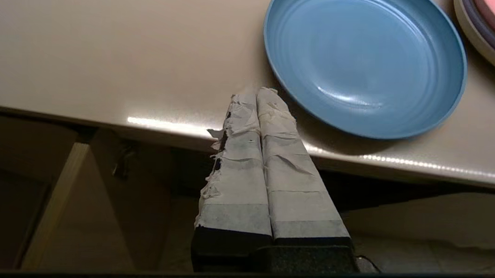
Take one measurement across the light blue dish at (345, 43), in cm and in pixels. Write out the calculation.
Actual size ≈ 19.6 cm
Edge pixels: (268, 8), (461, 95)
Size in the image = sqrt((461 - 268)^2 + (95 - 8)^2) = 212 px
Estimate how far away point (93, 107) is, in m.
0.269
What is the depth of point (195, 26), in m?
0.309
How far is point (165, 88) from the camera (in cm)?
28.1
